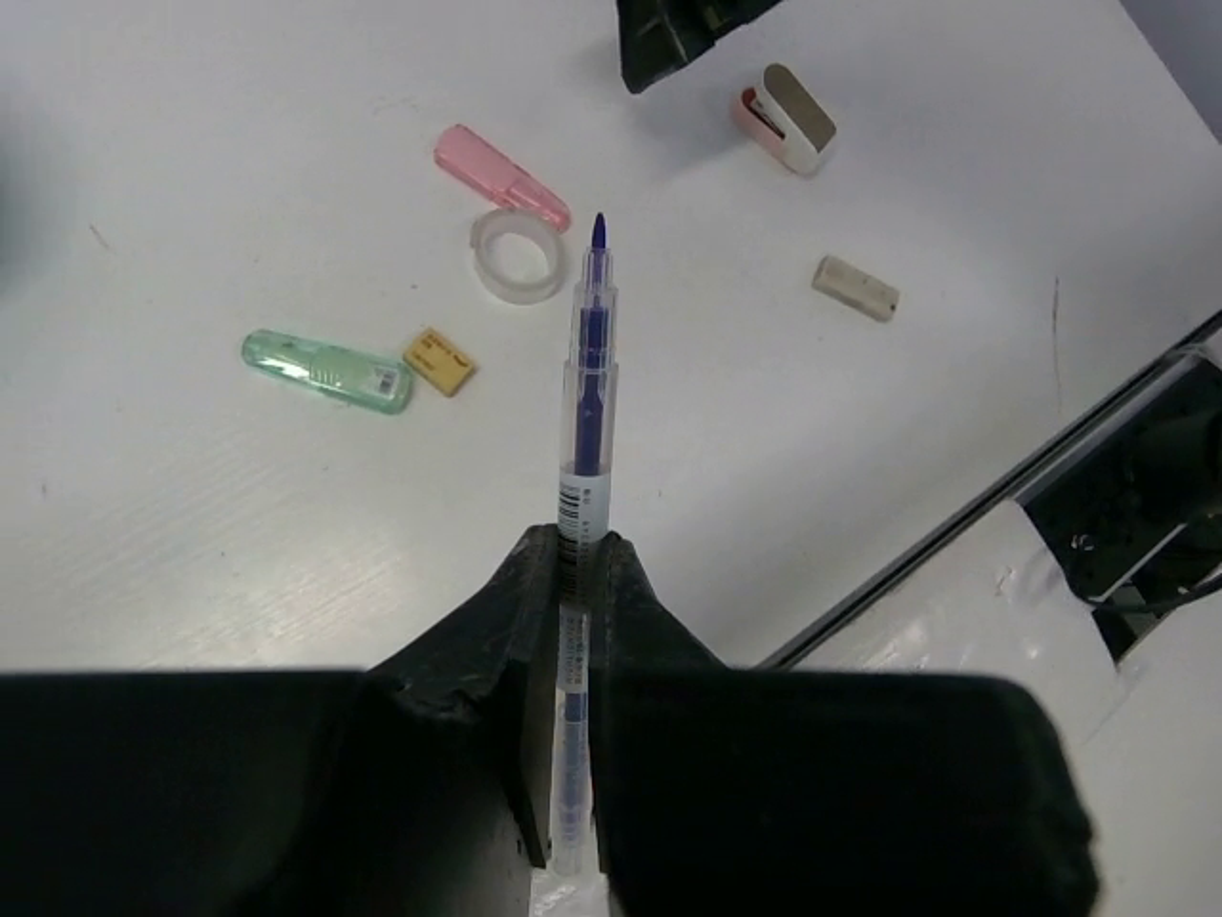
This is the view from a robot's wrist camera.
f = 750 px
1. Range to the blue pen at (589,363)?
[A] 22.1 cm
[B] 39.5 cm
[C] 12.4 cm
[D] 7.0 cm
[C]
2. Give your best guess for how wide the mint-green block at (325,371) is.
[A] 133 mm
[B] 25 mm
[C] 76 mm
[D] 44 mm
[B]
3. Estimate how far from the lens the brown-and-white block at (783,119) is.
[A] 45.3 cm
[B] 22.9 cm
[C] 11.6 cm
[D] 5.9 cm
[A]
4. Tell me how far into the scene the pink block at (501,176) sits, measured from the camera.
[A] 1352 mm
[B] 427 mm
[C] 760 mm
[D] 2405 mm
[B]
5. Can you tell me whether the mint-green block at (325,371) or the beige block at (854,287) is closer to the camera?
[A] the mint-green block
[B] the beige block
[A]
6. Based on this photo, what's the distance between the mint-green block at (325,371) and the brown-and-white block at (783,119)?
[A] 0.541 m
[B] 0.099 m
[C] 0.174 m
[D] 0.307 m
[D]
